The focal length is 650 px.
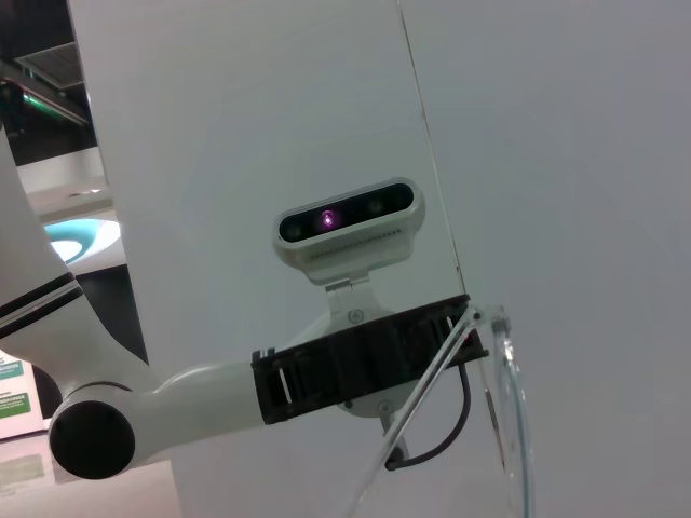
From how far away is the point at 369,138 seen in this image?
0.782 metres

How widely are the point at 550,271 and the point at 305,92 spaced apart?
0.360 metres

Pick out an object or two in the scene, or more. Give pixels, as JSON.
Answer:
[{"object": "clear glasses", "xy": [510, 403]}]

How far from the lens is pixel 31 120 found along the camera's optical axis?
11.228 ft

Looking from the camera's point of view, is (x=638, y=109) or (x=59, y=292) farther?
(x=638, y=109)

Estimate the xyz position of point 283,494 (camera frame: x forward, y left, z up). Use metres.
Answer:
(0.770, 0.081, -0.275)

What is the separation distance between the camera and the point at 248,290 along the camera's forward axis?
2.598ft

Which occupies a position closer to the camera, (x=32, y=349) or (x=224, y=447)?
(x=32, y=349)

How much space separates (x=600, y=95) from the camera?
755mm

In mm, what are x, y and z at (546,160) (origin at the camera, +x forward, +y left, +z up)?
(762, -225, 116)

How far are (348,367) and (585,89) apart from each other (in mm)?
536

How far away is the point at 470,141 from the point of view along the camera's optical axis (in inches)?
30.35

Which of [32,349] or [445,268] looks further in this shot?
[445,268]

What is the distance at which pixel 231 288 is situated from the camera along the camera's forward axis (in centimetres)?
79.4

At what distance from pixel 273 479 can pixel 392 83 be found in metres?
0.489

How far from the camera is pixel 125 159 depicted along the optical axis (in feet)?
2.669

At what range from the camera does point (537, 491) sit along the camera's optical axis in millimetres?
760

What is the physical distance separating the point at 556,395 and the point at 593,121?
0.319 metres
